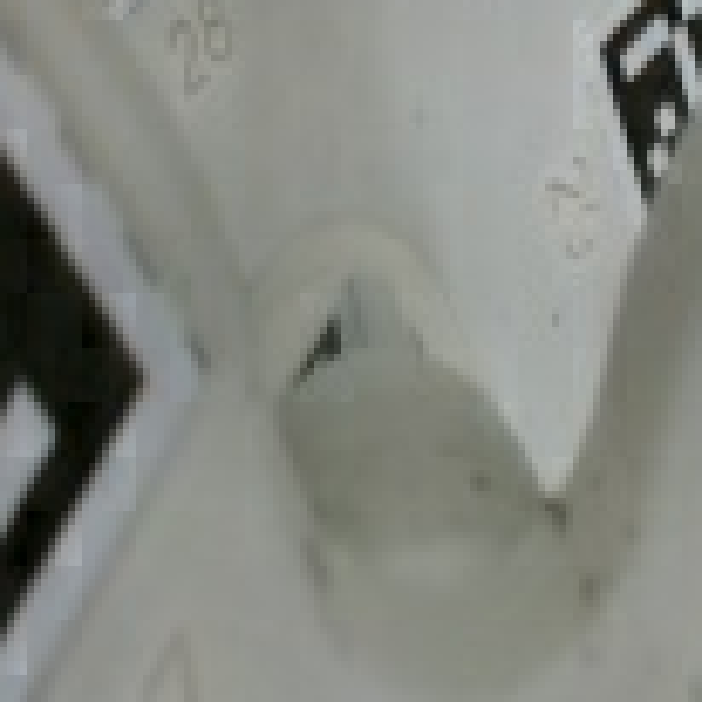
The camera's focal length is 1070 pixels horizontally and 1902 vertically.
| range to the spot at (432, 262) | 141 mm |
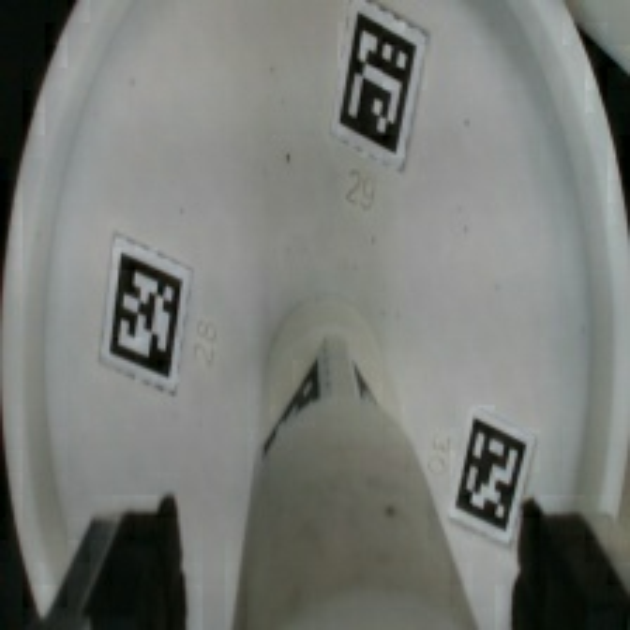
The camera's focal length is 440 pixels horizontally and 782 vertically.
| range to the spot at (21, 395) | 137 mm |
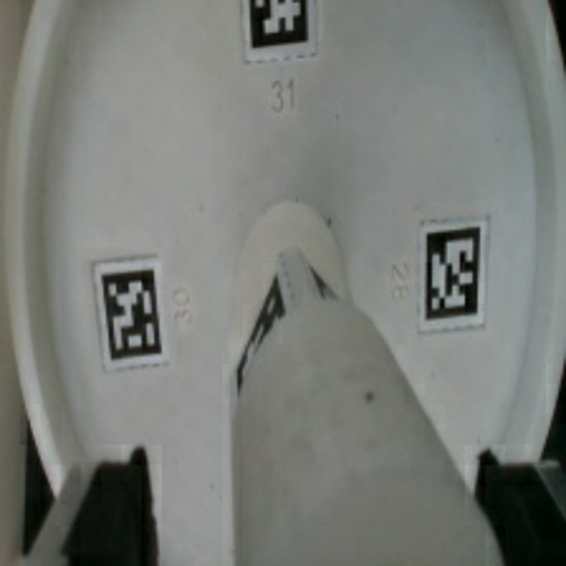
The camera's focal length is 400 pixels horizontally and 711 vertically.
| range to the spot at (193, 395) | 162 mm |
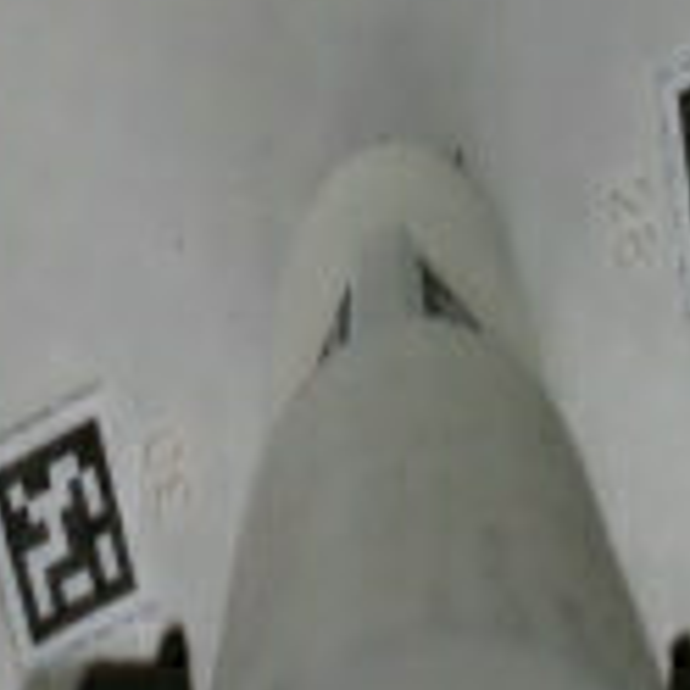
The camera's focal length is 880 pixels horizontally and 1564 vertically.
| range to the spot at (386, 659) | 65 mm |
